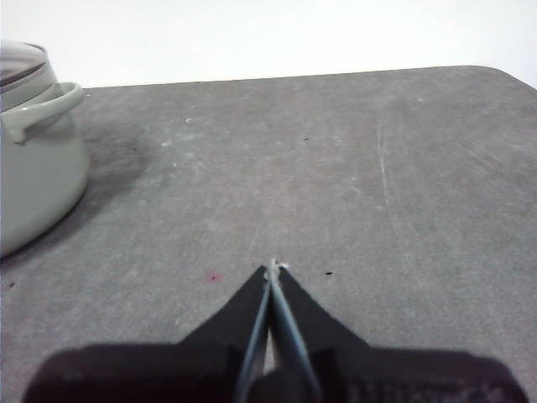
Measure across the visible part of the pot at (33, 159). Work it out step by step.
Real size ~ 17.3 cm
Edges: (44, 49), (44, 232)
Apparent size = 232 - 49 = 183 px
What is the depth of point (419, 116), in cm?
53.6
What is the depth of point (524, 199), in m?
0.359
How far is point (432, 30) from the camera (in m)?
0.687
